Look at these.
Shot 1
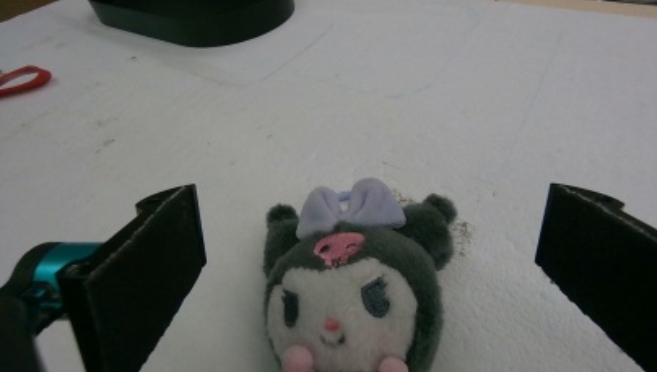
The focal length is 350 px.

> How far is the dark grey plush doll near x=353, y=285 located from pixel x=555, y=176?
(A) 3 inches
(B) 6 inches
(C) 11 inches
(B)
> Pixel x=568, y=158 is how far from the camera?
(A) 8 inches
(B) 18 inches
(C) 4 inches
(A)
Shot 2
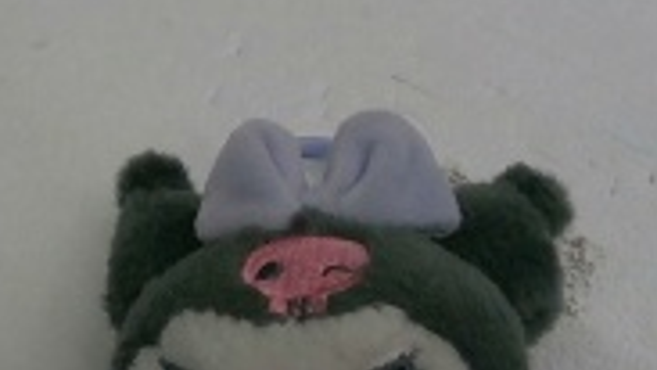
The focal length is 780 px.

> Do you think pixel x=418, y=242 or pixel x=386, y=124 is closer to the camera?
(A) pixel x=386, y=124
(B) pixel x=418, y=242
(B)
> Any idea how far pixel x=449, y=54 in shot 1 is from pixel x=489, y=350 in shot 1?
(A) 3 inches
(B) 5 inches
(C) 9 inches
(C)
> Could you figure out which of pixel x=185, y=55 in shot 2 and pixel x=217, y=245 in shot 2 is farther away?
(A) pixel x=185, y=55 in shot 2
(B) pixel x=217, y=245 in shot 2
(A)
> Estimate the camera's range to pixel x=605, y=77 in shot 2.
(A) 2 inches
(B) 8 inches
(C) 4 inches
(B)
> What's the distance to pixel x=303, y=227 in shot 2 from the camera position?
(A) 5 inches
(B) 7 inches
(A)
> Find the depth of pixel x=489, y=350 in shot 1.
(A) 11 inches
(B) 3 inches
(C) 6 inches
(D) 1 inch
(C)
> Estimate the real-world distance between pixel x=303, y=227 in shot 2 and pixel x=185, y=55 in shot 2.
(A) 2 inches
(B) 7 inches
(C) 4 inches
(C)
